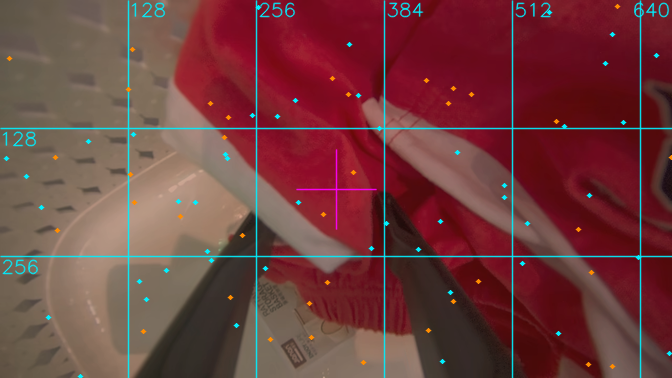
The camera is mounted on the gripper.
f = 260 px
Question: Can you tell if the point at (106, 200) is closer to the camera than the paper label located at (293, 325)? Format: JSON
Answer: {"value": true}

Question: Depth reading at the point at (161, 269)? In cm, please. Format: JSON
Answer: {"value_cm": 12.9}

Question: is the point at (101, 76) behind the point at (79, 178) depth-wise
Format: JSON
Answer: {"value": false}

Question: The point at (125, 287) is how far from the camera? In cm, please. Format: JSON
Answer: {"value_cm": 12.6}

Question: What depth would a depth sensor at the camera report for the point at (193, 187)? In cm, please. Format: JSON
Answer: {"value_cm": 12.9}

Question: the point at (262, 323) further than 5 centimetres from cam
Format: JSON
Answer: {"value": true}

